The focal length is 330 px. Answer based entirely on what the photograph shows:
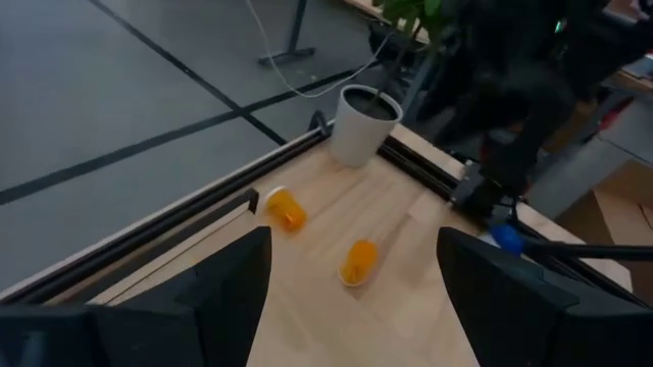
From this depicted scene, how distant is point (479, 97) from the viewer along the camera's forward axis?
11.07 inches

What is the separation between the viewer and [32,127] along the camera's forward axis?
5.193ft

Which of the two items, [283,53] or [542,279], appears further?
[283,53]

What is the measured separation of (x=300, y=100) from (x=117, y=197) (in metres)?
1.518

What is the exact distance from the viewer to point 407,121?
2752mm

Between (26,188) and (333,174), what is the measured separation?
56.05 inches

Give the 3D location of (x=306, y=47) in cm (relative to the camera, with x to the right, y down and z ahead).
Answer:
(-22.1, -140.1, 331.5)

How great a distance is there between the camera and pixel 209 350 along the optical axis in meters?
0.062

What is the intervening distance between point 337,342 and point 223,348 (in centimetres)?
25.2

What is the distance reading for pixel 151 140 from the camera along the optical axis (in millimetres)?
1771

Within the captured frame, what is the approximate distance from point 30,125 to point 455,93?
6.605 feet

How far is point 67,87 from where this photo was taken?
6.109 feet

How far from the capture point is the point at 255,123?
217.6 cm

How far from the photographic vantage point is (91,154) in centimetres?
157.7

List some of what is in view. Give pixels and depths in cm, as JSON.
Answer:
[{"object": "white plant pot", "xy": [364, 124], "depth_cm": 64.4}]

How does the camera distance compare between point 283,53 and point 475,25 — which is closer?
point 475,25

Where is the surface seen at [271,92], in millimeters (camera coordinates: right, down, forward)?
(-434, -723, 2529)

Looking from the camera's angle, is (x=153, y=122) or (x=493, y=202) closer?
(x=493, y=202)
